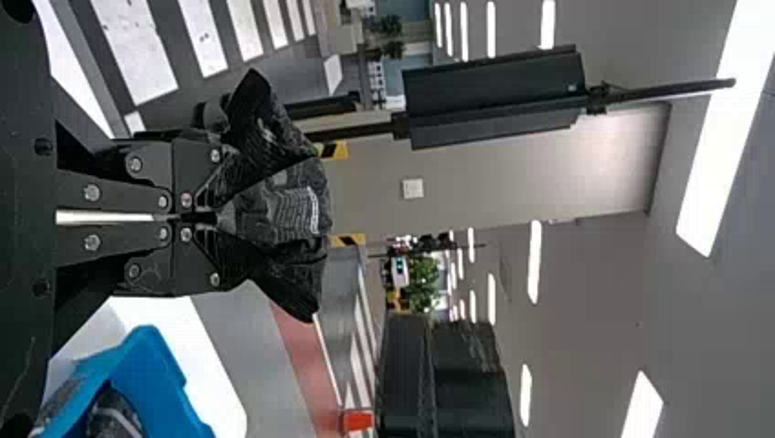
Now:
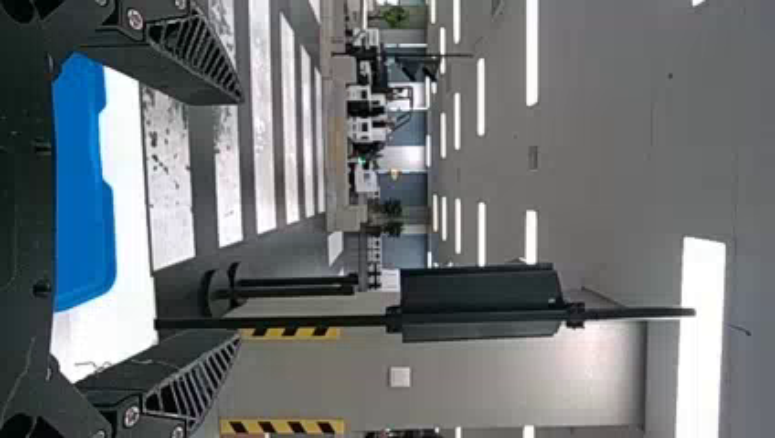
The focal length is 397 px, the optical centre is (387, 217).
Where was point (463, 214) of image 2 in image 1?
[469, 20]
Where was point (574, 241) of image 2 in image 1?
[598, 28]
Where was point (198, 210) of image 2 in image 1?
[165, 33]
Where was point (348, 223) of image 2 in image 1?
[343, 45]
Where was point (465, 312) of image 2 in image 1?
[476, 109]
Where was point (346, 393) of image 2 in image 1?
[363, 208]
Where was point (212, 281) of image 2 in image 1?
[205, 115]
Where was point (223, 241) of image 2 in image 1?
[206, 70]
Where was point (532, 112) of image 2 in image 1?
out of view
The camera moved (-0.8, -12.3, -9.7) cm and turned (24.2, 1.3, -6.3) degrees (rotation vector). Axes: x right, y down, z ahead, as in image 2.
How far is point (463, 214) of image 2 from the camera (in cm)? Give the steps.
In image 1: (469, 20)
Lens distortion: small
Corrected for the turn = (469, 20) rotated by (-24.2, -1.3, 6.3) degrees = (462, 210)
Parallax in y = 210 - 214 = -4 px, too small to triangulate
Depth ≈ 791.3 cm
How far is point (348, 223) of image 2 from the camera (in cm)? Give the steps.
In image 1: (343, 45)
Lens distortion: small
Corrected for the turn = (343, 45) rotated by (-24.2, -1.3, 6.3) degrees = (347, 218)
Parallax in y = 218 - 223 = -5 px, too small to triangulate
Depth ≈ 720.6 cm
